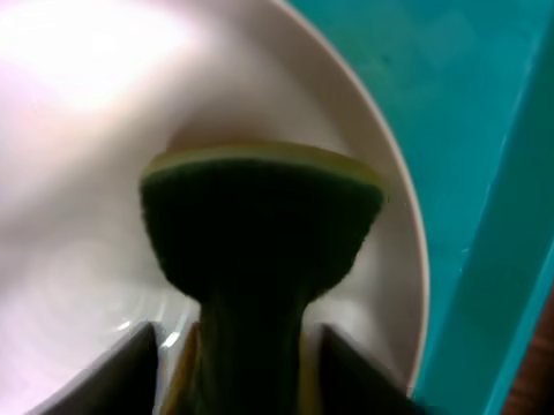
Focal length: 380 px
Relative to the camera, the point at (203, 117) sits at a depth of 10.5 cm.
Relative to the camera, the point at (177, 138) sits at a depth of 10.5 cm.
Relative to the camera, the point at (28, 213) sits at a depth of 10.7 cm.
